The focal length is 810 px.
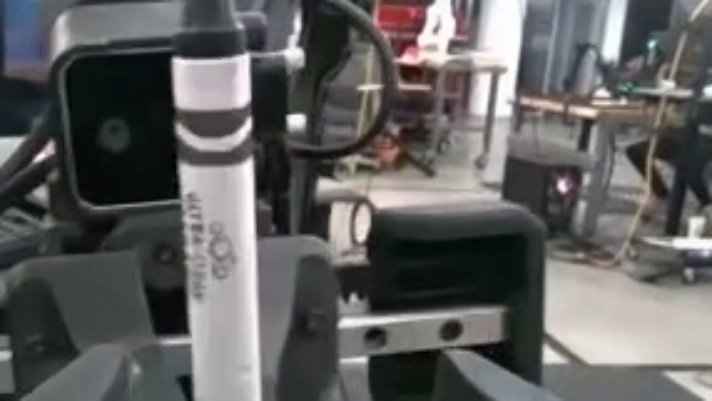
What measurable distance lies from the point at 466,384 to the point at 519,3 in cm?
572.8

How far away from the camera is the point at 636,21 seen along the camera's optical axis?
536.4cm

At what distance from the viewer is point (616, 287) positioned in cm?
430.1

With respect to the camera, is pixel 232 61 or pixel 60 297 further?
pixel 60 297

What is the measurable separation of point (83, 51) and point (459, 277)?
125mm

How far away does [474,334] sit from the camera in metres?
0.240

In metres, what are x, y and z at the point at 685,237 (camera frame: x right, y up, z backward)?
(1.676, -0.207, -4.585)

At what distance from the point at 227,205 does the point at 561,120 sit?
5596 mm

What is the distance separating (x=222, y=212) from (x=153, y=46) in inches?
4.67

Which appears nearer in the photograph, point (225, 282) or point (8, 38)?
point (225, 282)

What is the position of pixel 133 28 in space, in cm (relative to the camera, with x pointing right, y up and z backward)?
(-6.5, 5.0, -22.8)

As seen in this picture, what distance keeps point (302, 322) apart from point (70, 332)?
0.060 metres

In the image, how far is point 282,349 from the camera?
203 millimetres

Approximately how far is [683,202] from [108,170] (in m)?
4.797

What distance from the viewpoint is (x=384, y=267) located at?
23.7 centimetres

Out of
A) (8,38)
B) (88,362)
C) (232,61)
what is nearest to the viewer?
(88,362)

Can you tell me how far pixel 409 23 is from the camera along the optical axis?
561.6cm

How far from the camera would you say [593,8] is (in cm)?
544.7

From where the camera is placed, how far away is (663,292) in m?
4.272

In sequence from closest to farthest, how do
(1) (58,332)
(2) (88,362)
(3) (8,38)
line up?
1. (2) (88,362)
2. (1) (58,332)
3. (3) (8,38)

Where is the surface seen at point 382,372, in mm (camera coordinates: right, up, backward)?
(7, -51, -242)

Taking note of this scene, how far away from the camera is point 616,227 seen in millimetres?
4909
